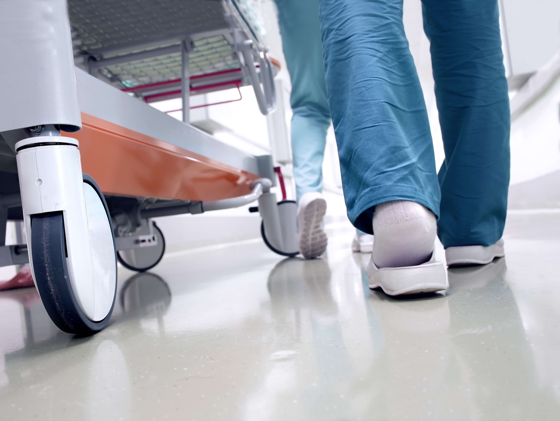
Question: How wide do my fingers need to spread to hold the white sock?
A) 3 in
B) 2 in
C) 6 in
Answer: A) 3 in

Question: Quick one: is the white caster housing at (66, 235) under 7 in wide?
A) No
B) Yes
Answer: B) Yes

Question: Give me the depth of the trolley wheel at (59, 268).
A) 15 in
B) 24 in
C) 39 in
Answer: B) 24 in

